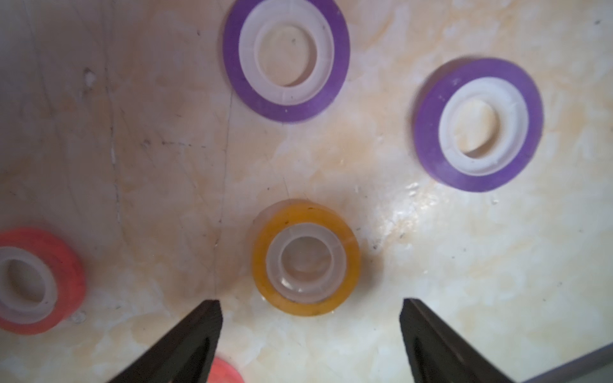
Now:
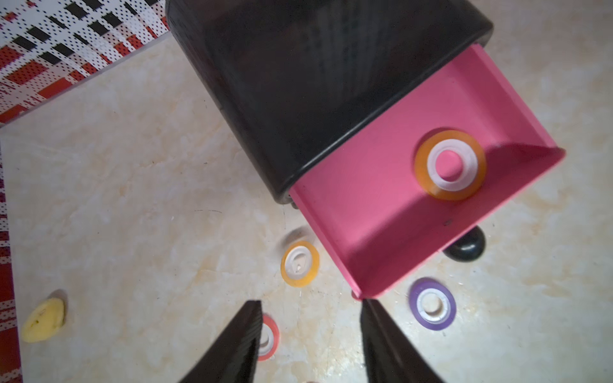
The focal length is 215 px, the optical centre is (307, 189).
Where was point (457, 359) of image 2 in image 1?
[525, 253]
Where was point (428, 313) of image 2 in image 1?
[472, 159]
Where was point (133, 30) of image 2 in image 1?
out of view
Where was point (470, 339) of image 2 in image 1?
[561, 204]
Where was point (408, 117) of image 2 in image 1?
out of view
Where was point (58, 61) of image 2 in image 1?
out of view
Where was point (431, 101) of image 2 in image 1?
out of view
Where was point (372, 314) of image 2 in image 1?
on the gripper
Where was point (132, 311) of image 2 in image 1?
out of view
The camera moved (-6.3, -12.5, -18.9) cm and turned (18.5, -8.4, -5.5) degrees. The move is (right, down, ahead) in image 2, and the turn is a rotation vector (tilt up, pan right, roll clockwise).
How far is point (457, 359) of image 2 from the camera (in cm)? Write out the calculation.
In image 1: (525, 253)
Lens distortion: small, but non-square pixels can throw off triangulation
Estimated depth: about 26.7 cm
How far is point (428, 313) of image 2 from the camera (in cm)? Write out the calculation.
In image 1: (472, 159)
Lens distortion: small, but non-square pixels can throw off triangulation
Estimated depth: about 27.8 cm
